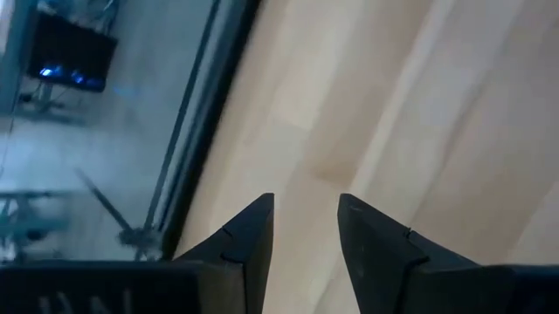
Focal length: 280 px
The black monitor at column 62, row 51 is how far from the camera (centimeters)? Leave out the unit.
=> 210.2
